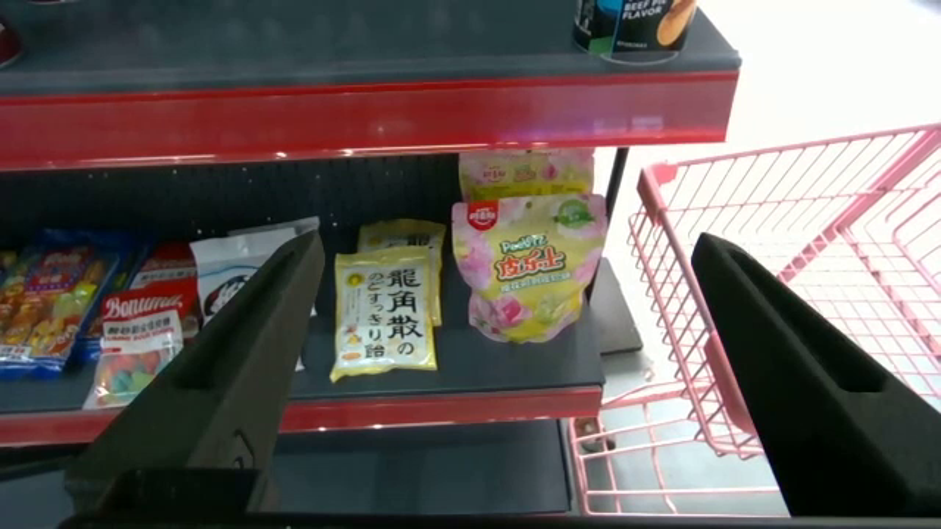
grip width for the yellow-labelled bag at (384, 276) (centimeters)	12
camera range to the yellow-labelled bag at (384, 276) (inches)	26
